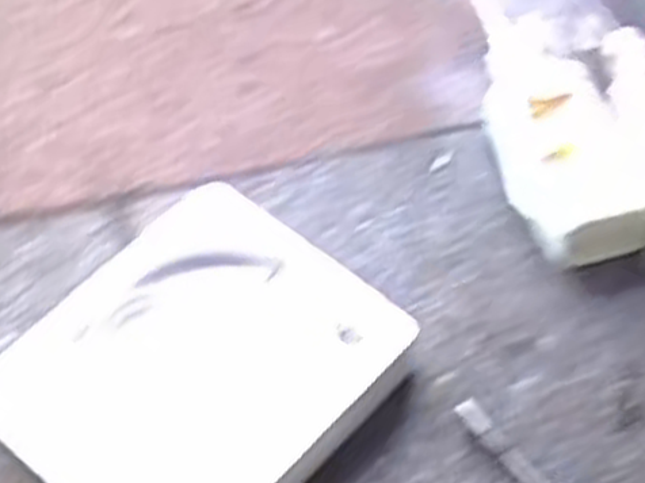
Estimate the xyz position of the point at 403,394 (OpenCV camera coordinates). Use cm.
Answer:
(5.7, 10.7, 73.0)

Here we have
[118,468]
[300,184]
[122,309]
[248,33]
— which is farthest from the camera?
[248,33]

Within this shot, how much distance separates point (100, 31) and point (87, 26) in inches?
0.60

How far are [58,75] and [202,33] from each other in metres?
0.133

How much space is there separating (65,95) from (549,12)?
42.7 cm

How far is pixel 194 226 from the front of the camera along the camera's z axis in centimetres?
78.9

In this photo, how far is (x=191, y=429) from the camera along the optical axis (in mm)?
699

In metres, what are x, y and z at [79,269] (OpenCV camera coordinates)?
(-0.181, 0.023, 0.819)

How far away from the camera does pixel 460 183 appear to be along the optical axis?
82.7 centimetres

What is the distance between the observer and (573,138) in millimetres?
772

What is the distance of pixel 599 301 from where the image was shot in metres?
0.745

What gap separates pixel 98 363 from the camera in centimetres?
73.9

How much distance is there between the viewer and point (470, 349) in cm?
74.4

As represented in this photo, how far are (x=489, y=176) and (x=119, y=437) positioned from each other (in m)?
0.340

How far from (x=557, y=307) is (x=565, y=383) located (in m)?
0.060

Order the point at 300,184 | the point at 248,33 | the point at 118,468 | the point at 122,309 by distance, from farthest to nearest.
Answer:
the point at 248,33 > the point at 300,184 > the point at 122,309 > the point at 118,468

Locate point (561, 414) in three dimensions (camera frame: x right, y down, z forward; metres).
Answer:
(0.162, 0.117, 0.698)

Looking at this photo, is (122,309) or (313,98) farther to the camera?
(313,98)

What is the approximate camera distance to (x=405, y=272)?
0.789 m

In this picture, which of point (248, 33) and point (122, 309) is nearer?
point (122, 309)

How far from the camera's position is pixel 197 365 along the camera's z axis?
0.729 m

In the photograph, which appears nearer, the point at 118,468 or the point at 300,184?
the point at 118,468

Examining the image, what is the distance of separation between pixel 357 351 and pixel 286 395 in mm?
55
